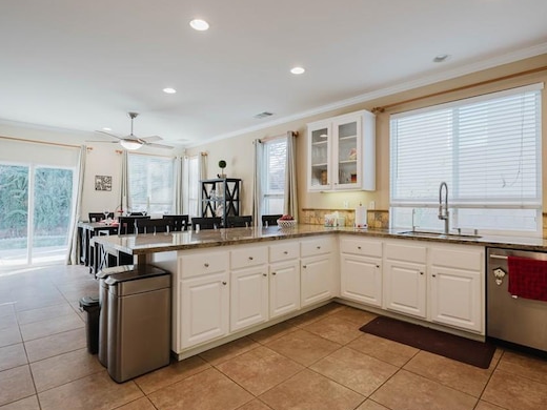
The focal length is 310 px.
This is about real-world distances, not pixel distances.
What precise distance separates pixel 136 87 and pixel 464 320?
456 cm

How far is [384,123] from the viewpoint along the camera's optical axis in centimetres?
407

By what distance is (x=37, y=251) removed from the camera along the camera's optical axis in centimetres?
611

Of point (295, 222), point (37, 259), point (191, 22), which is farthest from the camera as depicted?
point (37, 259)

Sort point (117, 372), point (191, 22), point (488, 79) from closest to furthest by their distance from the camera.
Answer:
point (117, 372) < point (191, 22) < point (488, 79)

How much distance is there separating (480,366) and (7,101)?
6.61 m

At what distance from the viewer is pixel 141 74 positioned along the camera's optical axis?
11.9 ft

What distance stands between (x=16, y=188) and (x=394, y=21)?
22.4 ft

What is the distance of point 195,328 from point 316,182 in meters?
2.78

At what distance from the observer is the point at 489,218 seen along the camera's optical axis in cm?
322

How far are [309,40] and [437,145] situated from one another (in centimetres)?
195

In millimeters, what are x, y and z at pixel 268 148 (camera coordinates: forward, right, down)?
(5720, -83, -1039)

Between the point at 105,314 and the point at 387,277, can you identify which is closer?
the point at 105,314

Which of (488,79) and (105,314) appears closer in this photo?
(105,314)

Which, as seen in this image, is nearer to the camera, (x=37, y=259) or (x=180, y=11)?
(x=180, y=11)

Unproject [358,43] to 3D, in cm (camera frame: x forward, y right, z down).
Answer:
(292, 80, -152)

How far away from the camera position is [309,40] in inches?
113

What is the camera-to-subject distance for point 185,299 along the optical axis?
7.81ft

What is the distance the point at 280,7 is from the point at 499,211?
9.48 ft

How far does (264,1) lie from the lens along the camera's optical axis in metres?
2.32

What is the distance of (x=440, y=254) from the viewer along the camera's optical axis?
9.49ft

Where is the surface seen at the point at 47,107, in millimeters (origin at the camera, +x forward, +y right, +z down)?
(4929, -3550, -1529)

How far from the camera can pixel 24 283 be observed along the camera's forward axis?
189 inches
